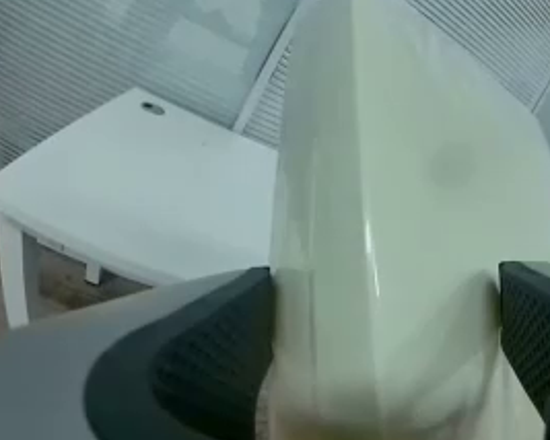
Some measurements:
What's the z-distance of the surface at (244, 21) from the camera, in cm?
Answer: 77.8 centimeters.
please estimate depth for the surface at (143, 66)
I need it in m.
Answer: 0.846 meters.
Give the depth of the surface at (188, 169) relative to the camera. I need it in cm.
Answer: 67.5 centimeters.
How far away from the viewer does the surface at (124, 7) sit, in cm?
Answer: 74.4 centimeters.
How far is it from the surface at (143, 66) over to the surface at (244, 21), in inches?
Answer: 12.6 inches.
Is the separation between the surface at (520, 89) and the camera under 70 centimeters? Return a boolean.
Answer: False
